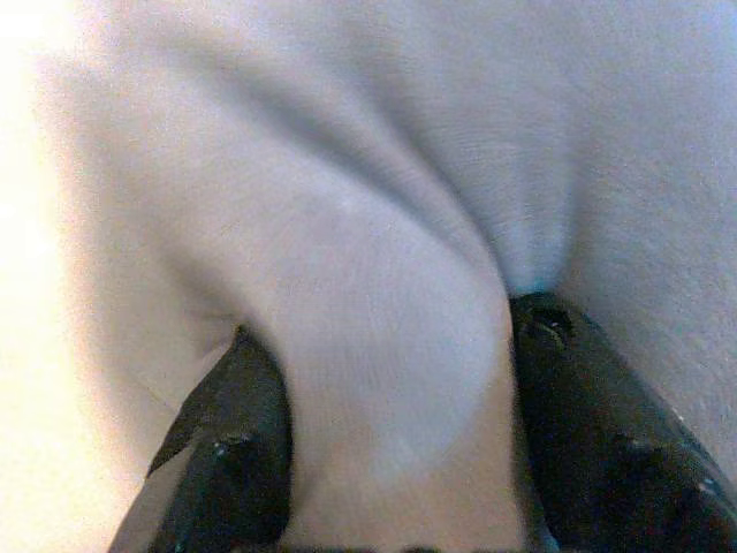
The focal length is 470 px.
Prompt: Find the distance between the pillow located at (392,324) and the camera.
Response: Its depth is about 7.0 centimetres.

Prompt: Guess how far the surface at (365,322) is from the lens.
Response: About 6.9 centimetres.

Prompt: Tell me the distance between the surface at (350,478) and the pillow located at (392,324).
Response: Straight line: 2.3 centimetres.

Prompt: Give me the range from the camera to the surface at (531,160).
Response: Roughly 7.7 centimetres.

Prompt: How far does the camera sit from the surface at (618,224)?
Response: I'd estimate 7.9 centimetres.

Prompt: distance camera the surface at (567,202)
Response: About 7.9 centimetres.

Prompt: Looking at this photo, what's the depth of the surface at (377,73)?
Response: About 7.4 centimetres from the camera.

